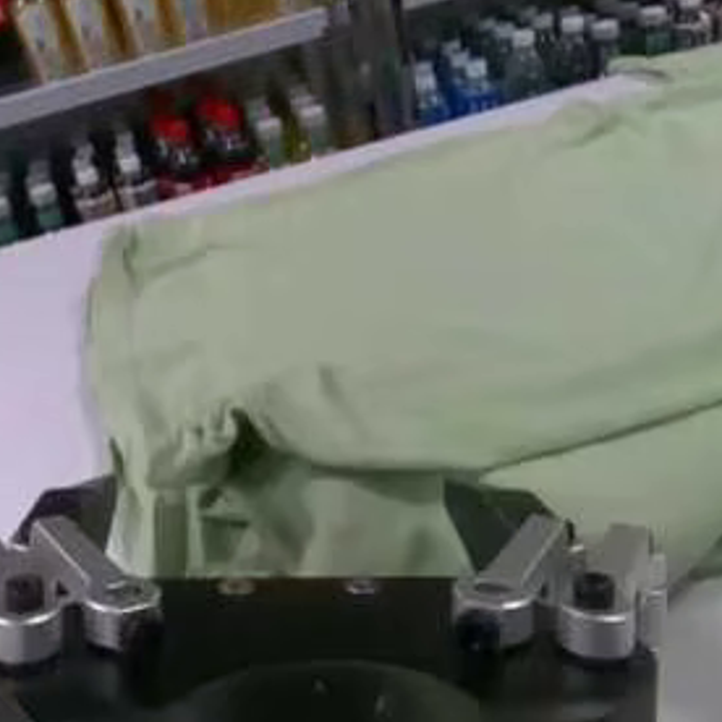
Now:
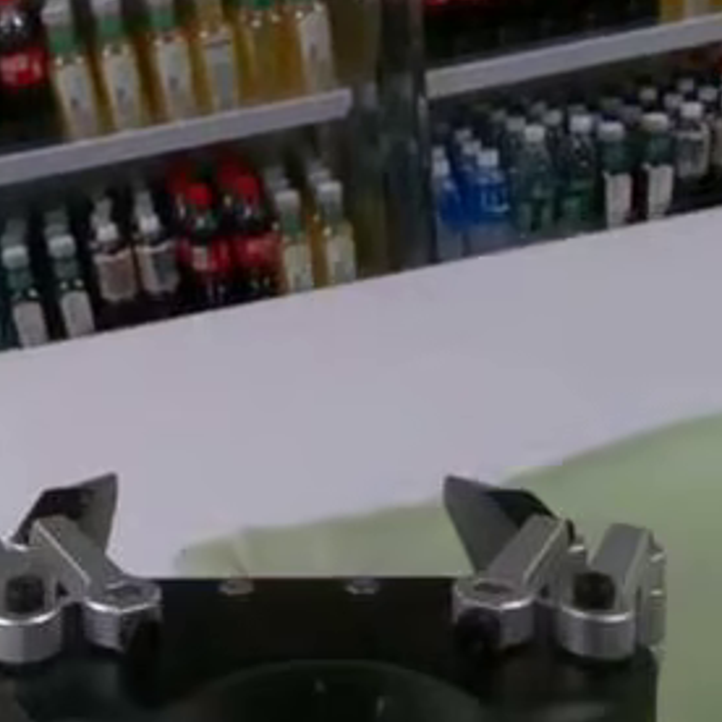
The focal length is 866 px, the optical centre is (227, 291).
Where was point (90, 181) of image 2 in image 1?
[69, 127]
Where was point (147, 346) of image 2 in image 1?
[59, 257]
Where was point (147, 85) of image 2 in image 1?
[114, 19]
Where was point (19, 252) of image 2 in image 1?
[1, 203]
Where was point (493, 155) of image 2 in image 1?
[481, 65]
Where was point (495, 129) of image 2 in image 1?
[483, 38]
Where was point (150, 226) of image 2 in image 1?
[131, 166]
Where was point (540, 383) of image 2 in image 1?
[456, 253]
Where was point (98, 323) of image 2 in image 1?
hidden
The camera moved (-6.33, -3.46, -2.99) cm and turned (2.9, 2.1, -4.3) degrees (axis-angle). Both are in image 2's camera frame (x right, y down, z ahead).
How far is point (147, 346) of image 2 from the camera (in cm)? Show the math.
Match in image 1: (59, 257)
Lens distortion: small
With the camera's turn undone = (59, 257) rotated by (-2.9, -2.1, 4.3) degrees = (27, 287)
Parallax in x = 27 - 147 = -120 px
Pixels from centre = 27 - 227 = -200 px
Depth = (focal length * move right - pixels from centre * move ahead) / parallax = (866 * (-6.33) - (-200) * (-2.99)) / (-120) = (-5481.78 - 598) / (-120) = -6079.78 / (-120) = 50.7 cm
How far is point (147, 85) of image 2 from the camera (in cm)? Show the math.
Match in image 1: (114, 19)
Lens distortion: small
With the camera's turn undone = (114, 19) rotated by (-2.9, -2.1, 4.3) degrees = (102, 56)
Parallax in x = 102 - 147 = -45 px
Pixels from centre = 102 - 227 = -125 px
Depth = (focal length * move right - pixels from centre * move ahead) / parallax = (866 * (-6.33) - (-125) * (-2.99)) / (-45) = (-5481.78 - 373.75) / (-45) = -5855.53 / (-45) = 130.1 cm
